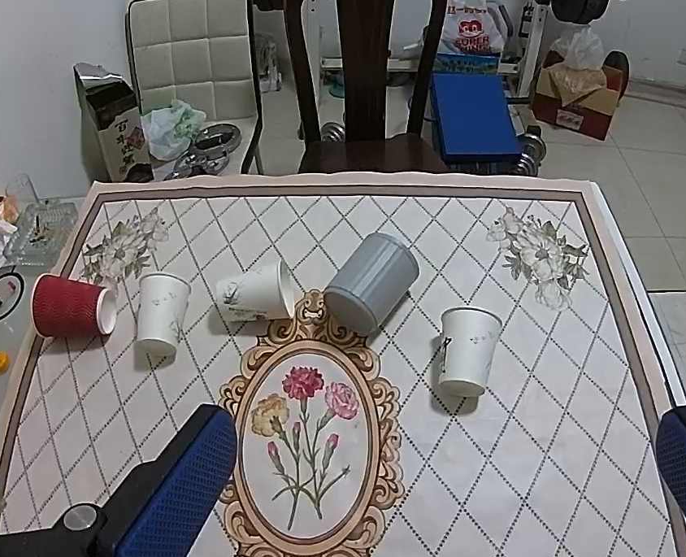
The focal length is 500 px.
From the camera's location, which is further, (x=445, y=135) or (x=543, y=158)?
(x=543, y=158)

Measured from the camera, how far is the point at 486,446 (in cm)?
56.2

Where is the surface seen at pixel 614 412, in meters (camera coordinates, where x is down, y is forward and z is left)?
(0.180, 0.566, -0.344)

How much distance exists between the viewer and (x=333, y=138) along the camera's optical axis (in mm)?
1584

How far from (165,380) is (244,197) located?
35.4cm

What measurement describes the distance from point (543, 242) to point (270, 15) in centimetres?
194.2

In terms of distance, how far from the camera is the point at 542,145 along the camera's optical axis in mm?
1968

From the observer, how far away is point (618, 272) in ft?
2.325

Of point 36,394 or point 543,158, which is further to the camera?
point 543,158

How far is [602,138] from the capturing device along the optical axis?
212.4cm

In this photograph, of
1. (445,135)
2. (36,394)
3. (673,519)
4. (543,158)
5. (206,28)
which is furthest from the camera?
(543,158)

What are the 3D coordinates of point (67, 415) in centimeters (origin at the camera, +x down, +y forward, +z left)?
(18.8, 61.1, 39.7)

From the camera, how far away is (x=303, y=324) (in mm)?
691

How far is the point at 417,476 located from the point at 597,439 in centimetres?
23.2

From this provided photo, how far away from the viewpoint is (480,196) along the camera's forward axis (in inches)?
32.80

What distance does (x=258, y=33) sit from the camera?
220.8cm

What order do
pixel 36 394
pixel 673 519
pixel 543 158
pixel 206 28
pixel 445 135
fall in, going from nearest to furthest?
pixel 673 519 < pixel 36 394 < pixel 206 28 < pixel 445 135 < pixel 543 158

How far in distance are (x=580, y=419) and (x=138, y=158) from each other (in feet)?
4.207

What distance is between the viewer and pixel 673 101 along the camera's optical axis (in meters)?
2.409

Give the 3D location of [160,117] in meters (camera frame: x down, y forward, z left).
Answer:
(-0.472, 1.403, 0.573)

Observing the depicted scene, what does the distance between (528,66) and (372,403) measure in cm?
211.1

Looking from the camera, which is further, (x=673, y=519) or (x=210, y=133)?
(x=210, y=133)

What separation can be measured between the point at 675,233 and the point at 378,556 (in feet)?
6.153
